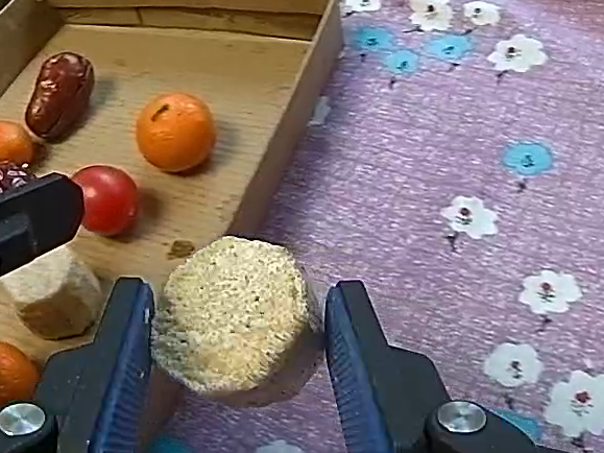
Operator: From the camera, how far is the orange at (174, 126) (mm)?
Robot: about 275mm
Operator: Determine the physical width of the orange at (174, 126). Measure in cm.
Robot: about 3.5cm
